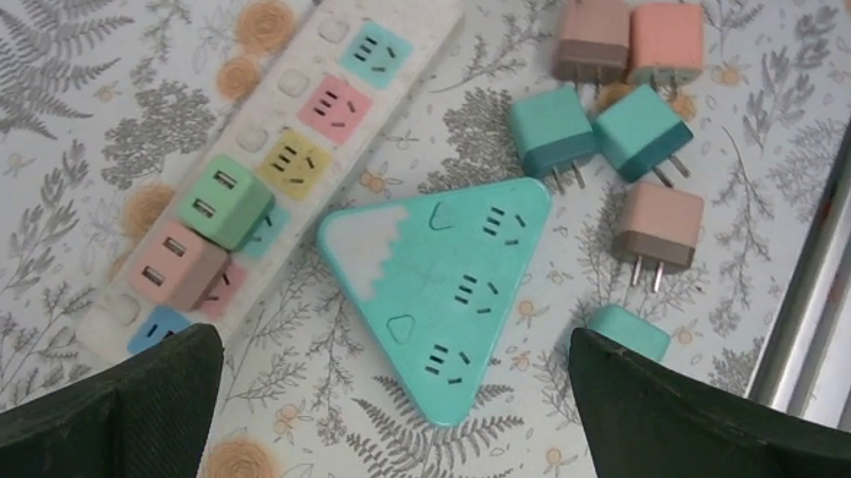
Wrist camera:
Moving the center of a region of interest from the pink plug near (172,266) over to the power strip near (309,104), is the horizontal move to the right or left?
=> Right.
Keeping the power strip near (309,104) visible while masking the pink plug near (172,266), from which side of the image should a card slide in: right or left?
=> Left.
